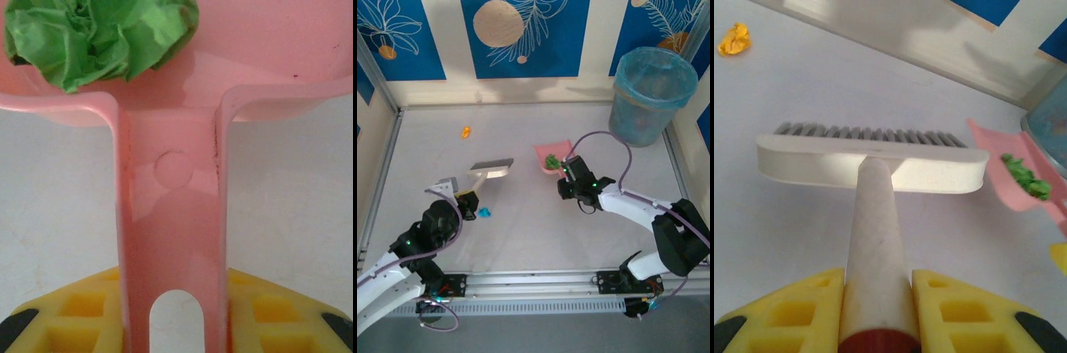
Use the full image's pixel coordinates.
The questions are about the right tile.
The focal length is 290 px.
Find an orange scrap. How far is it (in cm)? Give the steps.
Pixel: (734, 39)
Endpoints: (721, 55), (747, 29)
Span in pixels = sqrt((747 - 721)^2 + (55 - 29)^2) = 37 px
Physical span: about 5.0 cm
Distance = focal length * physical span / span in pixels = 290 * 5.0 / 37 = 39.2 cm
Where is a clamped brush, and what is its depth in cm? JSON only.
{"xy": [872, 158], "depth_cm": 17.3}
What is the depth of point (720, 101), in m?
0.329
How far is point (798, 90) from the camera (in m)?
0.400
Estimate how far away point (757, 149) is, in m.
0.184
